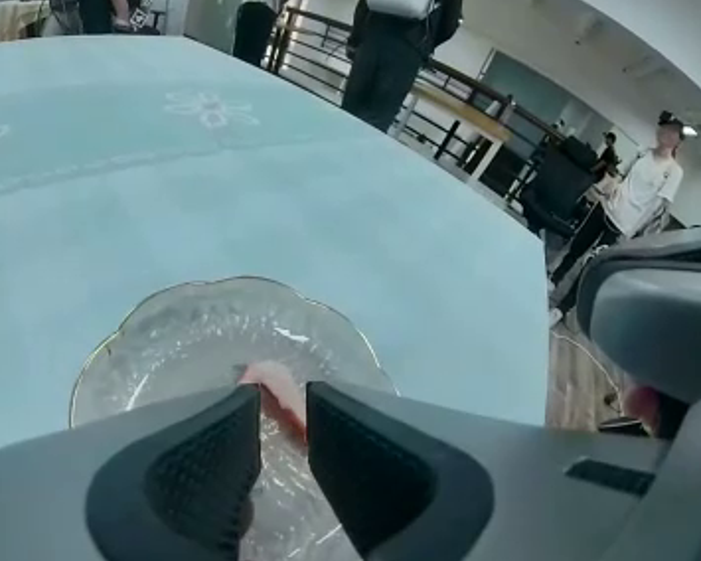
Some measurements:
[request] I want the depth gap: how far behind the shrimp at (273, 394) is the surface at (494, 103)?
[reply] about 2363 mm
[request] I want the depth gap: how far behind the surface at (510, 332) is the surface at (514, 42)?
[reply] about 2905 mm
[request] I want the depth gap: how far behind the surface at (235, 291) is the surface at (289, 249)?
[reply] about 69 mm
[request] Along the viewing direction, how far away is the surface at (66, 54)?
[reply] about 323 mm
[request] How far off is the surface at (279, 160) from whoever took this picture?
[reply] about 336 mm
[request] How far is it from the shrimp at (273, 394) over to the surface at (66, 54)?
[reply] about 753 mm
